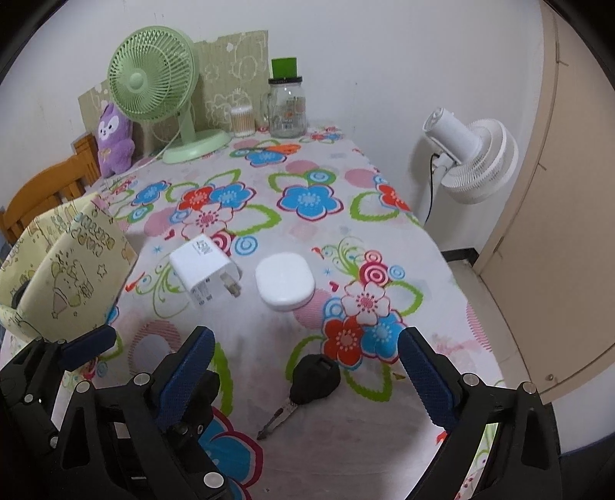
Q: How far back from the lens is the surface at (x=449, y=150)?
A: ~49.3 cm
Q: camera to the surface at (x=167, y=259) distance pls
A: ~22.6 cm
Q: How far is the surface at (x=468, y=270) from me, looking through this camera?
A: ~111.3 cm
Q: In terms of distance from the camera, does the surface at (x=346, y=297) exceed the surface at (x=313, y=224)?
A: no
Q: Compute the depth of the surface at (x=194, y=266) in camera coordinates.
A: ~18.4 cm
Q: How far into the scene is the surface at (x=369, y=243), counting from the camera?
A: ~23.4 cm
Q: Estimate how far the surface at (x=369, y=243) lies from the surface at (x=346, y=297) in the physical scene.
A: ~7.2 cm
